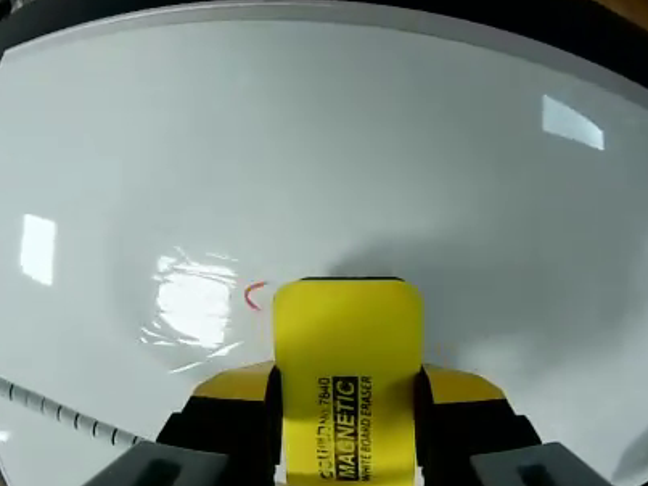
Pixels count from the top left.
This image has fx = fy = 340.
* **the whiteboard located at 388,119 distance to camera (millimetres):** 149
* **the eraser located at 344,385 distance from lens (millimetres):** 96
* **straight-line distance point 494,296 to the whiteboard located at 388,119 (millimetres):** 98
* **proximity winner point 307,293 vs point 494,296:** point 307,293
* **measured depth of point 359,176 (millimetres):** 151
